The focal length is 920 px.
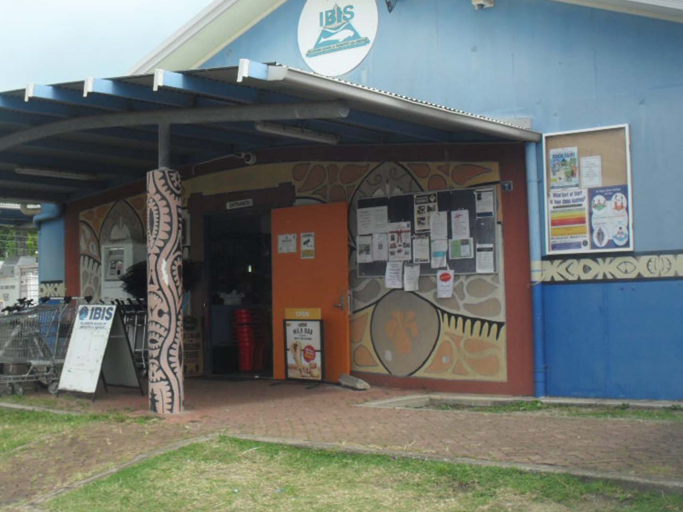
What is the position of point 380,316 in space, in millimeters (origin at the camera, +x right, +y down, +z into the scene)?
(505, 775, 11975)

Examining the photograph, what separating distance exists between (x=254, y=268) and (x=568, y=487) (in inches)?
363

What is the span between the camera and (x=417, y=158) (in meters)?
11.6

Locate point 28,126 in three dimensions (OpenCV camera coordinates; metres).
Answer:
(-3.70, -1.52, 10.71)

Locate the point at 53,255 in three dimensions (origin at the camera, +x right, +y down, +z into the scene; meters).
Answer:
(-5.53, -0.01, 17.51)

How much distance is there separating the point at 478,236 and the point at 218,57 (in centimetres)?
594

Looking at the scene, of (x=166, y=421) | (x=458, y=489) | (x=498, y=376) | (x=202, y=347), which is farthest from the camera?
(x=202, y=347)

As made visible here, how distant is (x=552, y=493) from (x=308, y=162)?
7.14 meters

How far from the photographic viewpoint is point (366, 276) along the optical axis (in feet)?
39.8

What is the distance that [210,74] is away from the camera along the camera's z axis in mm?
8278

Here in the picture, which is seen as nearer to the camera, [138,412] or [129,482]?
[129,482]

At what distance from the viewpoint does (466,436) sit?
26.7 feet

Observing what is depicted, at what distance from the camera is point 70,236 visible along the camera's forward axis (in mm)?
16519

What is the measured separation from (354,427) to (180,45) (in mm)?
7939

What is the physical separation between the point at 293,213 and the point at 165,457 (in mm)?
5407

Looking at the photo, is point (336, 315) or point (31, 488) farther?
point (336, 315)

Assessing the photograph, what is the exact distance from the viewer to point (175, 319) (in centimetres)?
975

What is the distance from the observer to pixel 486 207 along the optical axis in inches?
438

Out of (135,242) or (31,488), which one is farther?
(135,242)

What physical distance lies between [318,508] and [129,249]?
30.7ft

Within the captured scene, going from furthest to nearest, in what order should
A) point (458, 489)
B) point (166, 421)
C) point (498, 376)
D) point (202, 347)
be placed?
1. point (202, 347)
2. point (498, 376)
3. point (166, 421)
4. point (458, 489)

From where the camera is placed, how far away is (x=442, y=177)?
11475 millimetres

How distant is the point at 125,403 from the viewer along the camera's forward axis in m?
10.5
